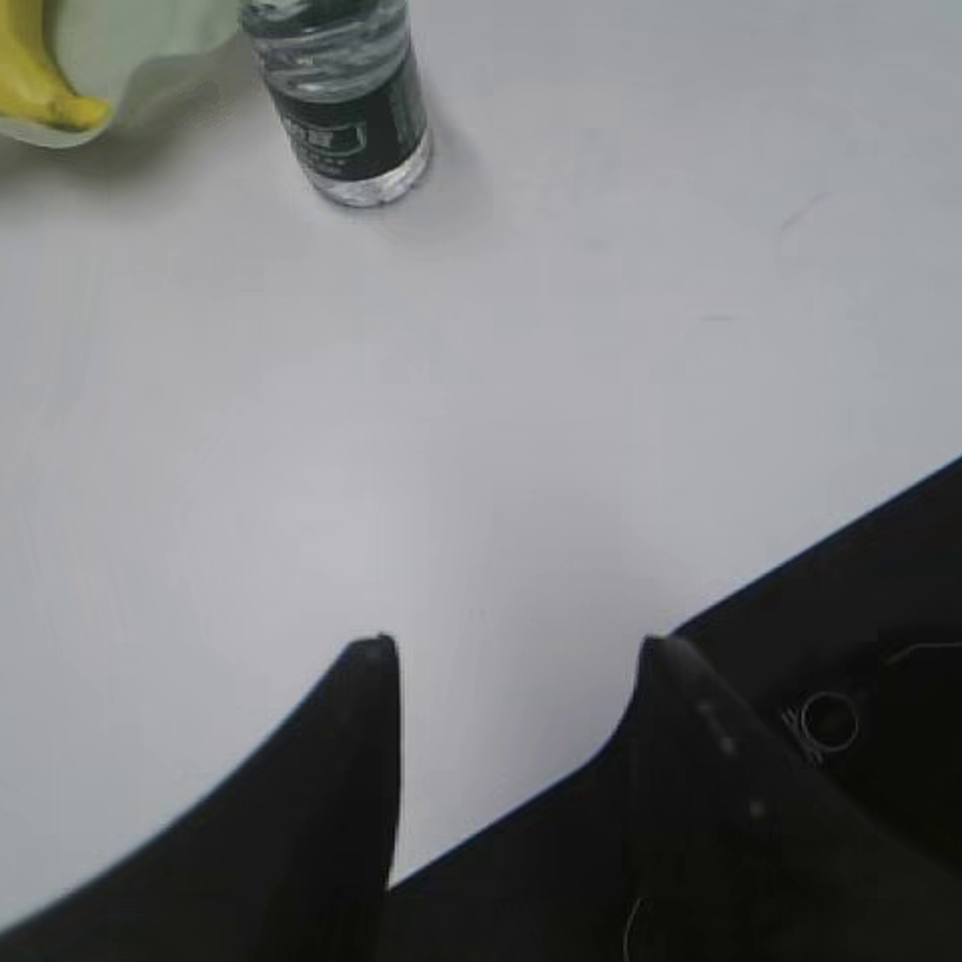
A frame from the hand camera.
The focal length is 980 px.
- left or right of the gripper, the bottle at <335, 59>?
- Looks like left.
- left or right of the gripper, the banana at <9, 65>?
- Looks like left.
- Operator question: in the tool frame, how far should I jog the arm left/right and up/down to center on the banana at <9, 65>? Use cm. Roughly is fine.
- You'd move 21cm left and 7cm up.
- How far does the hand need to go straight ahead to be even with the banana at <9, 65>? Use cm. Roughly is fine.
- 36cm more.
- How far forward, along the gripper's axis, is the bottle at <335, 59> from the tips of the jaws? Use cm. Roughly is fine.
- 27cm from the fingertips.
